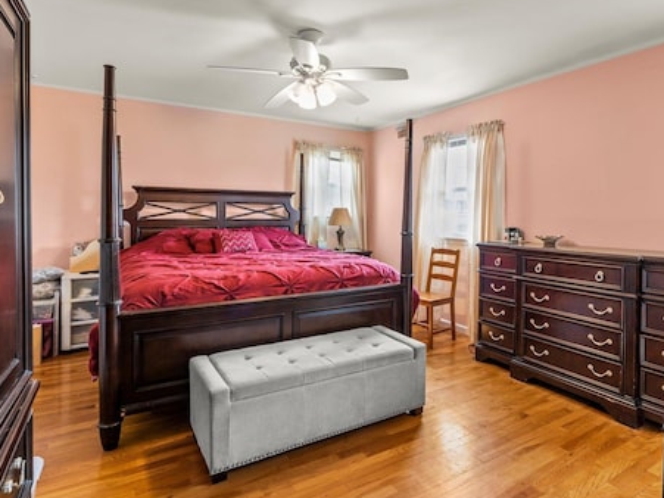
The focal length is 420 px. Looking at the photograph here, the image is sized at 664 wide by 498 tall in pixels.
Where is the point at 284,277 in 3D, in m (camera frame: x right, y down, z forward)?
(-0.31, 0.19, 2.90)

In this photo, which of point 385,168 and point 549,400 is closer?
point 549,400

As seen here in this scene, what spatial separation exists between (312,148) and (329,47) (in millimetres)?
2360

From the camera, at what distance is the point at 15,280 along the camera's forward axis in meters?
1.17

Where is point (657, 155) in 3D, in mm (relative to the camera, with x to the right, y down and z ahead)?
(2322, -666, 2812)

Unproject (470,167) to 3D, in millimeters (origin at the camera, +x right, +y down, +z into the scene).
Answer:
(1486, -873, 4359)

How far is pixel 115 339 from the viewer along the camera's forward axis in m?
2.39

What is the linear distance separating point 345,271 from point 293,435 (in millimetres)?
1242

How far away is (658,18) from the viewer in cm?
247

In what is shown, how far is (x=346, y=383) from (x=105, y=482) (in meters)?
1.26

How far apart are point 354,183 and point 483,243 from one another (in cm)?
256

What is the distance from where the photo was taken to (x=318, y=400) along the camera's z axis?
2.32 meters

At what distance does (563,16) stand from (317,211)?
3.62 meters

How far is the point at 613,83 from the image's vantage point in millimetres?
3061

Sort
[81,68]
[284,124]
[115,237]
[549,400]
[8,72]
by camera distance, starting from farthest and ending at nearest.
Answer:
[284,124], [81,68], [549,400], [115,237], [8,72]

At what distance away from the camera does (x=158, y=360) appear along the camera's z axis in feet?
8.28

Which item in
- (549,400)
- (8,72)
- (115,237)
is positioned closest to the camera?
(8,72)

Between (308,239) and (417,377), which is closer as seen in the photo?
(417,377)

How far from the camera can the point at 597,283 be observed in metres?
2.75

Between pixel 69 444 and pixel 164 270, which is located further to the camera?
pixel 164 270

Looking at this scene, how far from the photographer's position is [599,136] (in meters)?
3.17

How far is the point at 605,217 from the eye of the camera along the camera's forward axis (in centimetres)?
316

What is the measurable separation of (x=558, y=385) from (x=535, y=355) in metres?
0.27
